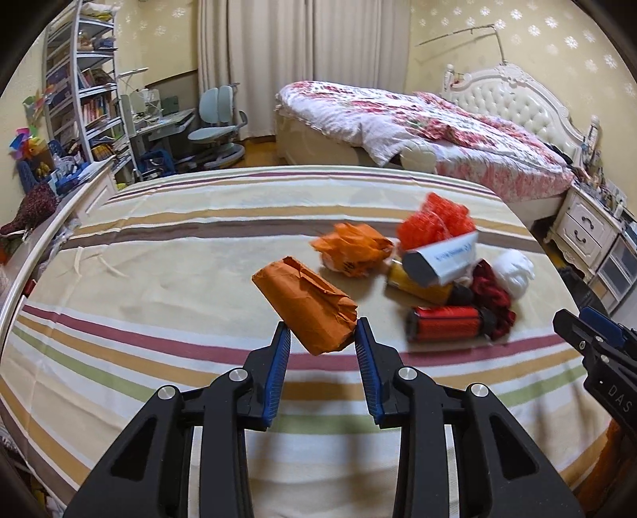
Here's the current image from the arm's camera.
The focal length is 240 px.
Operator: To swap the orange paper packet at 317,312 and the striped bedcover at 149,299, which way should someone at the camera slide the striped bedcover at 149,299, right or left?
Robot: Right.
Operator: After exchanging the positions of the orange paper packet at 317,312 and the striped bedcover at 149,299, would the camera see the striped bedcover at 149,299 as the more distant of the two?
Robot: No.
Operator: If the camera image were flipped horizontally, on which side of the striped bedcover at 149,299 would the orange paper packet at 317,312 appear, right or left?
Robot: Left.
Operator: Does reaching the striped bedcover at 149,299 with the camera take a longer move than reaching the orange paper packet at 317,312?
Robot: Yes.
